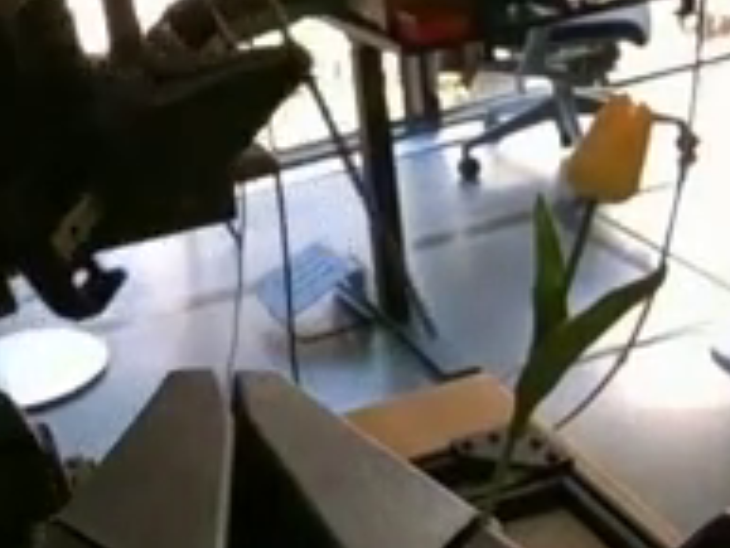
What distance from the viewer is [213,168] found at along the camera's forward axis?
1.544ft

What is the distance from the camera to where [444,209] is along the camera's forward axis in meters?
3.680

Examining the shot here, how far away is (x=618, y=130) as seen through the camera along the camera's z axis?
0.544 meters

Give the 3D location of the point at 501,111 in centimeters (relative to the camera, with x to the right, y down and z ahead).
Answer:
(40.5, -51.5, 397.7)

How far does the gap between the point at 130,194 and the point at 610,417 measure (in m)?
2.197

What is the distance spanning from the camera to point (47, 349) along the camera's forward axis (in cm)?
303.0

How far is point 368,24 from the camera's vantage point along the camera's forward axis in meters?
2.545

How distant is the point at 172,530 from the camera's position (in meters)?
0.074

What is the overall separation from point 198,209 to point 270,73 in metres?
0.061

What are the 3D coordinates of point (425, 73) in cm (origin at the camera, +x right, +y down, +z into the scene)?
(17.3, -63.7, 395.5)

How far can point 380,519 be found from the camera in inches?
3.06

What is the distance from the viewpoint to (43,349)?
3.032 metres

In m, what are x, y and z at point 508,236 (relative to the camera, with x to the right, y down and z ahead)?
(0.370, -0.107, 3.467)

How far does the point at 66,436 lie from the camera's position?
2.647 m

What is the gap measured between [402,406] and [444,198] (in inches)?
110.72
